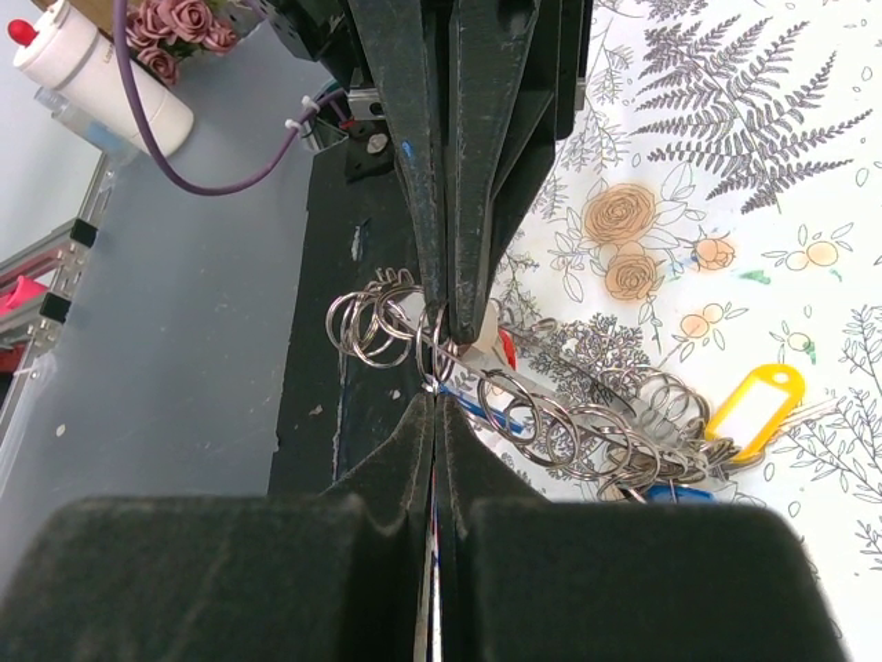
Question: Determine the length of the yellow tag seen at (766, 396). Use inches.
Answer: I make the yellow tag seen at (766, 396) about 1.5 inches.

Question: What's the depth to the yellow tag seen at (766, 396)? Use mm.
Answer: It's about 225 millimetres away.

